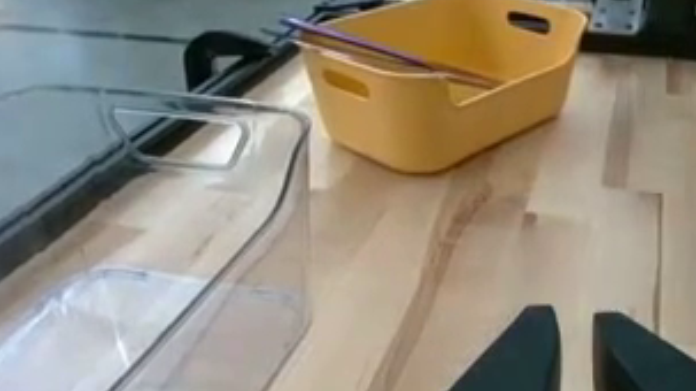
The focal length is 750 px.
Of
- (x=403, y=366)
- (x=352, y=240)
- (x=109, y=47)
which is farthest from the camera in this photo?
(x=109, y=47)

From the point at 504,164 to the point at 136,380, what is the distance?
28.7 centimetres

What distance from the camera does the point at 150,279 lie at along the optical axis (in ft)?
1.467

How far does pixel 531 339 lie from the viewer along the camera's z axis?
0.298ft

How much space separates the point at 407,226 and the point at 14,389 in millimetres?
223

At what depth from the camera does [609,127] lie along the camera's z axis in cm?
57.3

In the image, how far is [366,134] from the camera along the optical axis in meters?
0.552

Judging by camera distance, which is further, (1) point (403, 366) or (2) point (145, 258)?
(2) point (145, 258)

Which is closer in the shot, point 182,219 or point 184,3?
point 182,219

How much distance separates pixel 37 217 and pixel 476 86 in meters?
0.360

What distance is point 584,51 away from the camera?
0.733m

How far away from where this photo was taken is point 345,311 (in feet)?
1.324

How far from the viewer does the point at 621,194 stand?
0.486m

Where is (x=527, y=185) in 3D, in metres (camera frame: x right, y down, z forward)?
(0.126, -0.007, 0.509)

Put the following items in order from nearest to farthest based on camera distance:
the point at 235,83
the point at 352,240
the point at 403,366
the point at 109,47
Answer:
the point at 403,366 → the point at 352,240 → the point at 235,83 → the point at 109,47

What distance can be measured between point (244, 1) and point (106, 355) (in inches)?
125.24

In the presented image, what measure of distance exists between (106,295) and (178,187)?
0.108 m

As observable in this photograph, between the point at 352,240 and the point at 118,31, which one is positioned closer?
the point at 352,240

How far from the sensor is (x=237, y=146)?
1.875 feet

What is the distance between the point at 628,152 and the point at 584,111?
0.253ft

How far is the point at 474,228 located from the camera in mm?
468

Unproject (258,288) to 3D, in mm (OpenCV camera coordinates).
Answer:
(-46, 51, 427)

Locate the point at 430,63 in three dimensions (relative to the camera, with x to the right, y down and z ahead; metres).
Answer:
(0.072, -0.113, 0.639)
